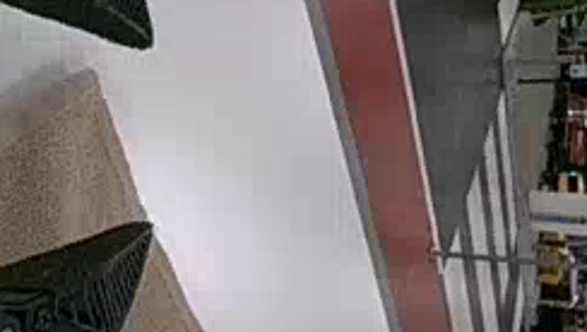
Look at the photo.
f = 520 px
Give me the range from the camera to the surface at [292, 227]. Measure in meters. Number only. 0.505
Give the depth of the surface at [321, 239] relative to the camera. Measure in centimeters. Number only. 54.4
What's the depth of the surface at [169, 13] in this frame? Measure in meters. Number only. 0.369
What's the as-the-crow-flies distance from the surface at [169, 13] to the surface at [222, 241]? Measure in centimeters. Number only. 18.2
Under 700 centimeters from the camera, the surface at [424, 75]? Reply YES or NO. YES
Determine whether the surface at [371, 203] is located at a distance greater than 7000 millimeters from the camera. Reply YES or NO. NO
